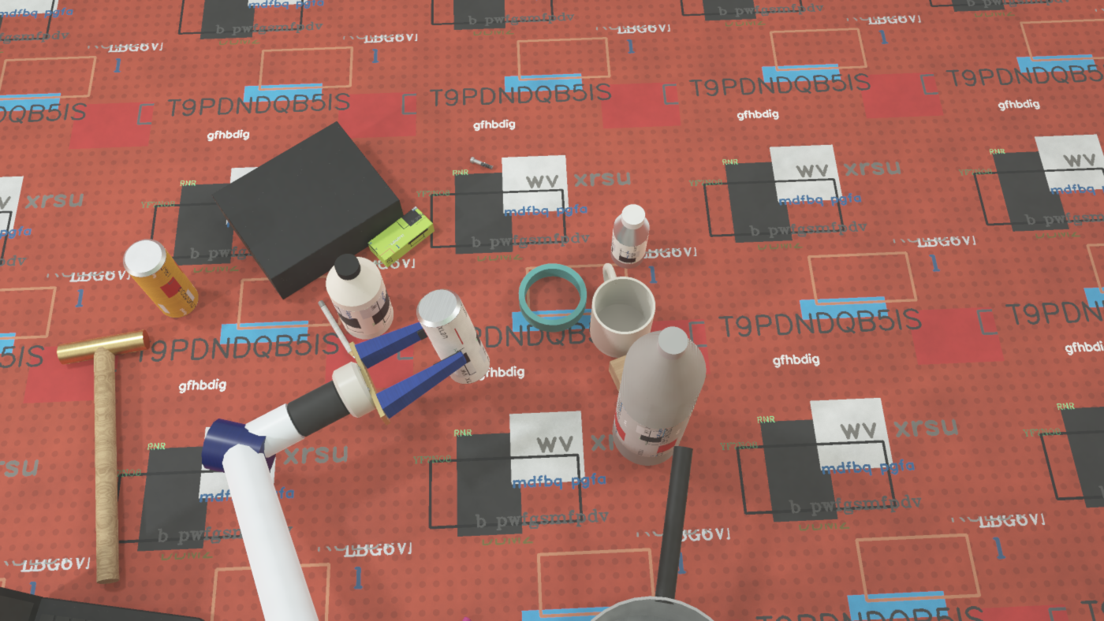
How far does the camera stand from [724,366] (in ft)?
4.34

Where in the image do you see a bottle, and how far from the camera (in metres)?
(359, 296), 1.238 metres

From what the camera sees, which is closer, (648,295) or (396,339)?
(396,339)

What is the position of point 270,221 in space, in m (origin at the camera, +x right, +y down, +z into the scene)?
(-0.378, -0.120, 1.340)

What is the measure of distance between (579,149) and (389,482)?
554 millimetres

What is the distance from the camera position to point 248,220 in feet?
4.40

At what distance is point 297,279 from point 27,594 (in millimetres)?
495

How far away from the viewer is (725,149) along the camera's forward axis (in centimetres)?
146.3

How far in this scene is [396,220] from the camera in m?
1.39

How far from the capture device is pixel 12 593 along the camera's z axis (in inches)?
45.46

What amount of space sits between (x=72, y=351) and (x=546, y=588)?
687 mm

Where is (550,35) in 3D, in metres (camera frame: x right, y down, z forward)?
(-0.002, -0.427, 1.549)

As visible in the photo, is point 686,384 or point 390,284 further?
point 390,284

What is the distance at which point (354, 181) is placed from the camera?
4.478 ft

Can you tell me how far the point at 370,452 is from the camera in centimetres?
127.7

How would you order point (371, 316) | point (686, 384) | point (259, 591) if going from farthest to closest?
point (371, 316) > point (686, 384) > point (259, 591)

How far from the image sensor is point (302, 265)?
52.28 inches

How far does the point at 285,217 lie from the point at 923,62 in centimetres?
97.6
